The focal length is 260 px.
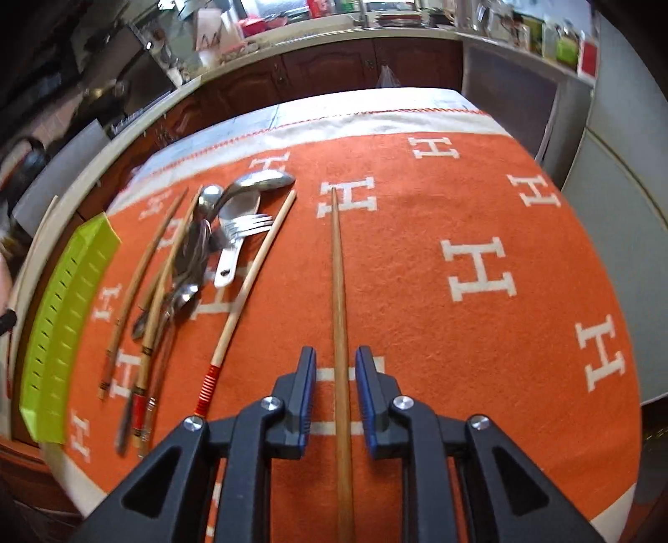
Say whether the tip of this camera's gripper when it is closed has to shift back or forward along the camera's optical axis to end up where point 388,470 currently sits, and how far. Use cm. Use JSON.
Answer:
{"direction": "back", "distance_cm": 3.3}

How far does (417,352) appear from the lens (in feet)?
0.407

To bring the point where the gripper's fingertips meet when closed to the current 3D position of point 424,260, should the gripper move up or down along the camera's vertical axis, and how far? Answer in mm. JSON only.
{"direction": "up", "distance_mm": 54}

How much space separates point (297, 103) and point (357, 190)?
302 mm

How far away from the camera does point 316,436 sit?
111mm

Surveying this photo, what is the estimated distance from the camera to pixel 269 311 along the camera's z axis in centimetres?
15.3

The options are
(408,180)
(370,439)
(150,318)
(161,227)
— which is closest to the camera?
(370,439)

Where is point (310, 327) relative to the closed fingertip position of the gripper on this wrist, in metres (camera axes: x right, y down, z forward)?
(-0.015, -0.014, 0.013)

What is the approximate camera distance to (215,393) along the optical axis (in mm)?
131

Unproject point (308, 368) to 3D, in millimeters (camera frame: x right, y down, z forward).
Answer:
(-11, 33, 101)

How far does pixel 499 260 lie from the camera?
0.460 ft

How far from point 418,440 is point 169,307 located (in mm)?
182

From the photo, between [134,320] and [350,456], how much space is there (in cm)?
20.3

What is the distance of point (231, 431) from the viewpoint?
0.064 m

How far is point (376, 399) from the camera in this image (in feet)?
0.267

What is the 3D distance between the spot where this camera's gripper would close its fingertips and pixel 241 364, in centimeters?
5.7

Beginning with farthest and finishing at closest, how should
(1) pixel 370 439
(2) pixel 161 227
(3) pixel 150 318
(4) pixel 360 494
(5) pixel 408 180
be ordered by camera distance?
(2) pixel 161 227 → (5) pixel 408 180 → (3) pixel 150 318 → (4) pixel 360 494 → (1) pixel 370 439

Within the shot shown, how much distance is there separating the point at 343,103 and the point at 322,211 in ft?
0.864

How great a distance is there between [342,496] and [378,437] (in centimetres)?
5.8

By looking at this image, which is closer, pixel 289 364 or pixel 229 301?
pixel 289 364

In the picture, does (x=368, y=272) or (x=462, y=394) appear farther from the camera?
(x=368, y=272)

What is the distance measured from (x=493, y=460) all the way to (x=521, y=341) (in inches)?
3.55

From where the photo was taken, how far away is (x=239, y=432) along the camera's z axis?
0.061 metres

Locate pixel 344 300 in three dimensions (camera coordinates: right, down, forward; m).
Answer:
(0.006, 0.007, 0.145)

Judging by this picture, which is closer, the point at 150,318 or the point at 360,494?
the point at 360,494

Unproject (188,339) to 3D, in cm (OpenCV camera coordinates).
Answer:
(-10.0, 3.5, 15.3)

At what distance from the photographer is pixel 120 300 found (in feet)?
0.627
